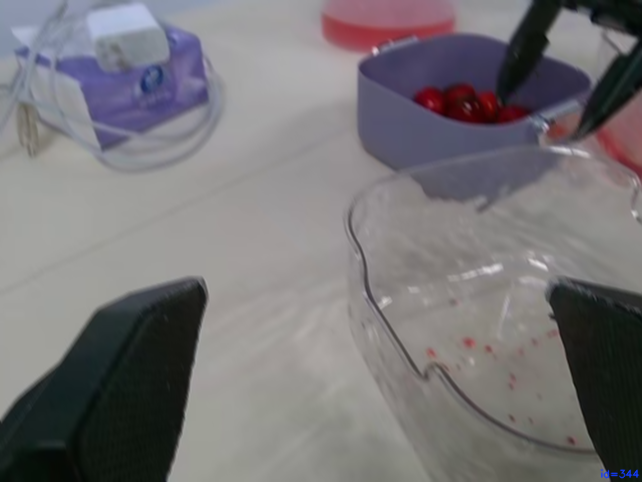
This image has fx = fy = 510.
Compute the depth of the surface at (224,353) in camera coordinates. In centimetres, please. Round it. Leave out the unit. 26
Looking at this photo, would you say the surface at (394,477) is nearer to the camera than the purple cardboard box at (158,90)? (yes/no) Yes
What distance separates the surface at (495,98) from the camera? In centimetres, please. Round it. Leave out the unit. 39
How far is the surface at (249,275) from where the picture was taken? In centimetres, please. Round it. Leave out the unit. 30
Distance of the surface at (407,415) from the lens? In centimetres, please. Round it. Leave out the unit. 22
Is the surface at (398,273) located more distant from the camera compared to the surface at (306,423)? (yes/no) Yes
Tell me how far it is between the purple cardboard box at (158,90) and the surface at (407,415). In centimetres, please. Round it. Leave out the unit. 35
